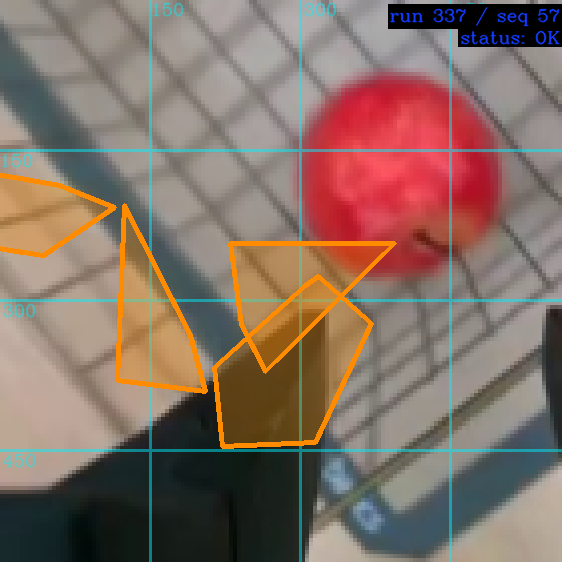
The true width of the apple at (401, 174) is 78 millimetres.
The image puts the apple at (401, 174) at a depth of 270 millimetres.
